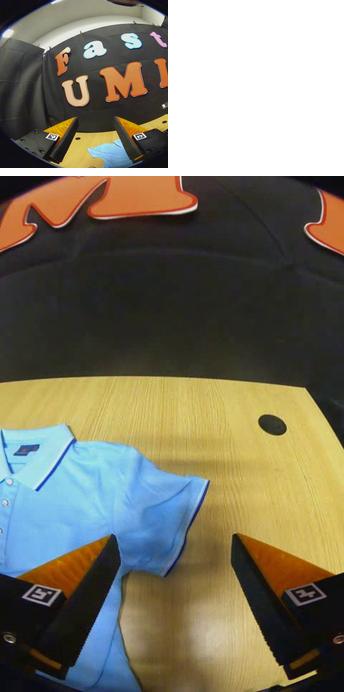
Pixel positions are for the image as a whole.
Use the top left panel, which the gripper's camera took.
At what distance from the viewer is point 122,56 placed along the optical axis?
0.587 m

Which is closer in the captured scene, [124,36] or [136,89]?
[136,89]

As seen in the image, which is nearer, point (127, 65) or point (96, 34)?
point (127, 65)

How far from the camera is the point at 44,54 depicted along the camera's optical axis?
3.813 feet

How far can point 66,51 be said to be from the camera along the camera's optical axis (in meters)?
0.895

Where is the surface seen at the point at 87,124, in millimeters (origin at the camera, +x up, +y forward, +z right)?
(-478, 675, 22)

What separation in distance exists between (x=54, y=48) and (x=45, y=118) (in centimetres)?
122.7

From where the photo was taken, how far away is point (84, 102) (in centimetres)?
69.7

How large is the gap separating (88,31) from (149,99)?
117.7 cm

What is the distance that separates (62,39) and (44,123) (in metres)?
1.509

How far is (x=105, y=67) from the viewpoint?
64.5 centimetres

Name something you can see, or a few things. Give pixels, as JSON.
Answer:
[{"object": "shirt", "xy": [109, 154]}]

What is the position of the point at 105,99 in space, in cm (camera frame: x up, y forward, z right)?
(-15.9, 61.7, 18.8)

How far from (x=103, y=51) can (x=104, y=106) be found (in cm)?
60.7

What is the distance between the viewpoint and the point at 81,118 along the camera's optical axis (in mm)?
704

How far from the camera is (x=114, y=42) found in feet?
2.072

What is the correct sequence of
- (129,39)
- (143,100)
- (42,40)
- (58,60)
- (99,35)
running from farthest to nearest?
(42,40)
(58,60)
(99,35)
(129,39)
(143,100)

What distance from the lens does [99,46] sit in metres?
0.694
